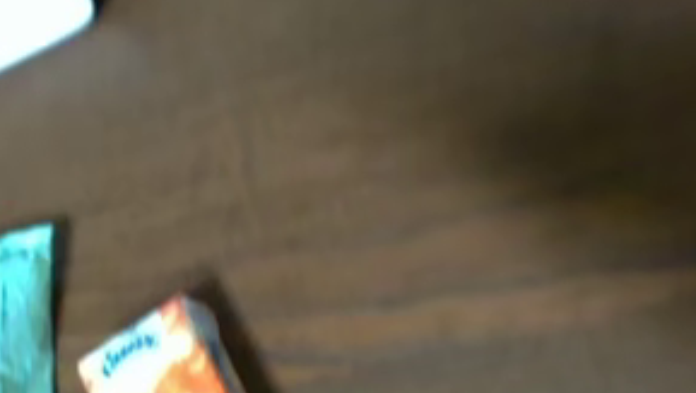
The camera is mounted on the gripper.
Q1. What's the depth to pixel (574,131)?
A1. about 294 mm

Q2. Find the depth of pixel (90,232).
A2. about 342 mm

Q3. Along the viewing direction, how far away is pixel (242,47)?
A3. about 349 mm

